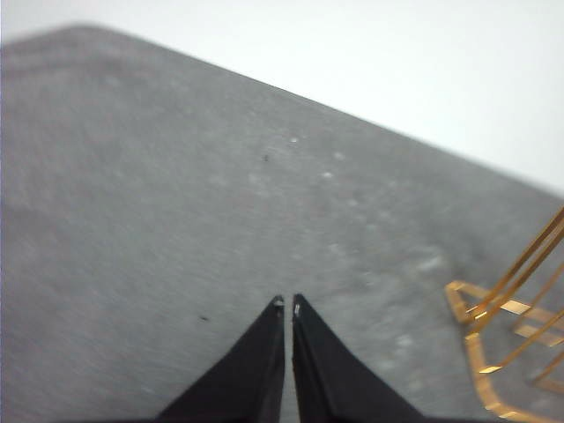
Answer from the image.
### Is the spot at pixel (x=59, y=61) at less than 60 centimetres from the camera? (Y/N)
Y.

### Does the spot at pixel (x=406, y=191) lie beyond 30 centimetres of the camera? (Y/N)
Y.

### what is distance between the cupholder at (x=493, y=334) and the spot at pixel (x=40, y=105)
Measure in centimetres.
47.4 centimetres.

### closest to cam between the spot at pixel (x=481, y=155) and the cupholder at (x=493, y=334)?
The cupholder at (x=493, y=334).

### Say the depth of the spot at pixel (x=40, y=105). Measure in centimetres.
39.2 centimetres.

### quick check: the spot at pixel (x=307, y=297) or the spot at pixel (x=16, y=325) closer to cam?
The spot at pixel (x=16, y=325).

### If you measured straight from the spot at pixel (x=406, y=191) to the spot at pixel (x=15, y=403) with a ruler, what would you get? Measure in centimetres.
46.2 centimetres.

